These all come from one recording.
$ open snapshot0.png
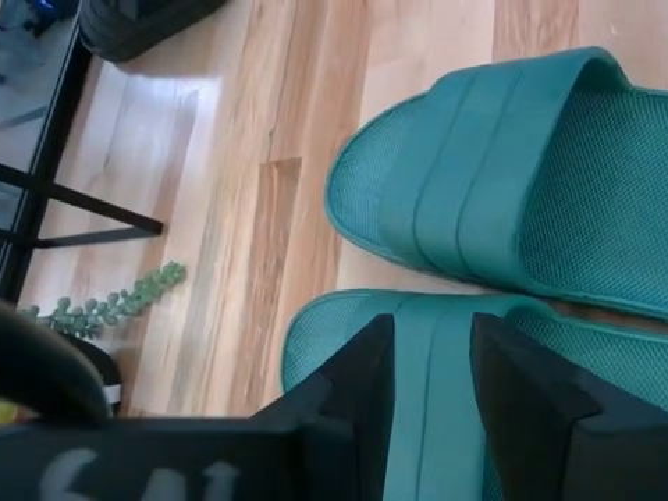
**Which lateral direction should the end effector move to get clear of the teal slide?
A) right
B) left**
B

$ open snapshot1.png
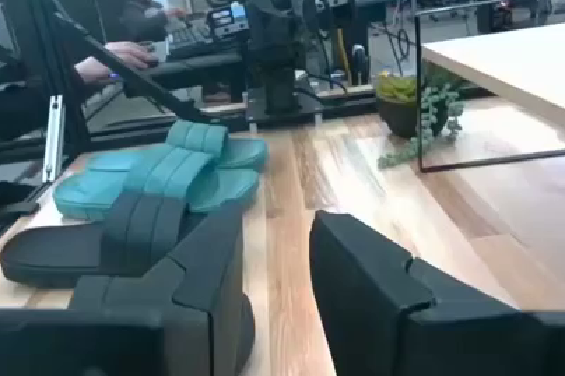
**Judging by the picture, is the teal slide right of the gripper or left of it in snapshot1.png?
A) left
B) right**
A

